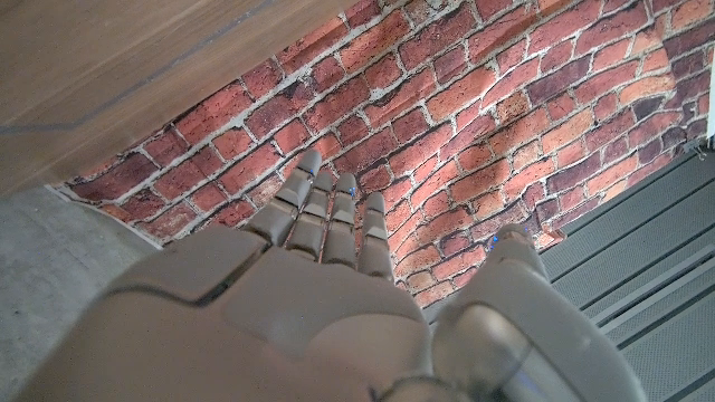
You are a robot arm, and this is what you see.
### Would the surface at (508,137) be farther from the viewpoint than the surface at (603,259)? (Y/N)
N

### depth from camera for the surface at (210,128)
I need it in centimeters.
60.7 cm

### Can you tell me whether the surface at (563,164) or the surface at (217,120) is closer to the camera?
the surface at (217,120)

